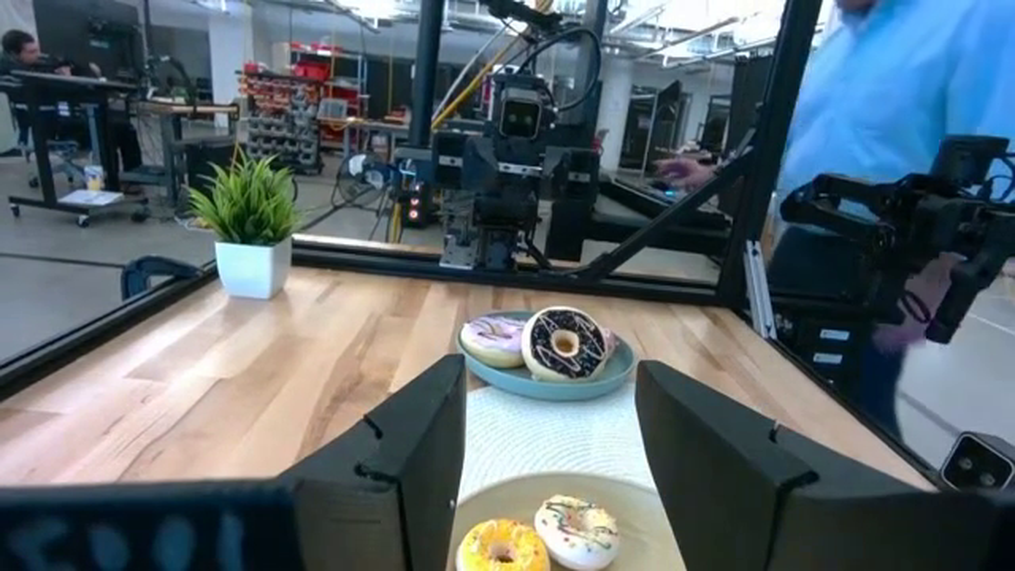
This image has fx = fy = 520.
From the gripper camera's point of view, where exactly is the lilac-white donut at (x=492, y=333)? Please answer with x, y, z in mm using the axes x right, y down, z forward. (-18, 39, 477)
